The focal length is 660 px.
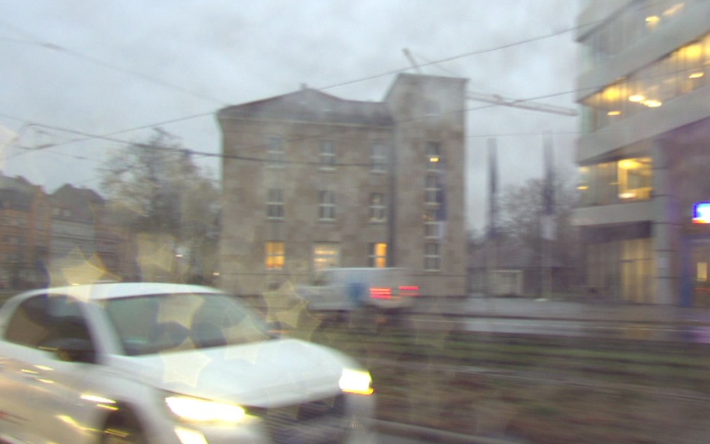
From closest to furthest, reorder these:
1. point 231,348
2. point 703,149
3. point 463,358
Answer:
1. point 231,348
2. point 463,358
3. point 703,149

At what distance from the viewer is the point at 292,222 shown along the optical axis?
47.1m

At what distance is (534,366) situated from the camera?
10458 millimetres

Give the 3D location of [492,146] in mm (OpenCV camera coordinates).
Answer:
(5781, -3076, 27455)

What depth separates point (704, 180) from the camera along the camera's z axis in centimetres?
3554

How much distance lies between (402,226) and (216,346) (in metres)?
41.9

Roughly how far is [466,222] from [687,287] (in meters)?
18.9

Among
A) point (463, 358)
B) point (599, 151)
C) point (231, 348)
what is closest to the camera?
point (231, 348)

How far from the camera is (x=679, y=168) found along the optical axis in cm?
3306

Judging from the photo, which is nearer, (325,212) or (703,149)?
(703,149)

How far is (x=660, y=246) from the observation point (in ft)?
105

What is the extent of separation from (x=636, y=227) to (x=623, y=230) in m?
1.22

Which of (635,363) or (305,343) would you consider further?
(635,363)

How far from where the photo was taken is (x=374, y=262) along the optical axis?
4796 centimetres

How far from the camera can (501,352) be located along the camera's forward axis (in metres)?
12.8

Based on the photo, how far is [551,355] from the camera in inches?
468

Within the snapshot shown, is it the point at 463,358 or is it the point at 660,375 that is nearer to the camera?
the point at 660,375

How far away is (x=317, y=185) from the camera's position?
4751 cm

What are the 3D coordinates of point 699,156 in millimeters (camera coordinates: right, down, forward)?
(18613, -3484, 34252)

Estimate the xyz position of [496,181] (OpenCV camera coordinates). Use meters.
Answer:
(5.94, -1.66, 27.28)

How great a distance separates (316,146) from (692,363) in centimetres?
3890

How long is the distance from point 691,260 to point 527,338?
58.6ft

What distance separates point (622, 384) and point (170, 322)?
5902mm
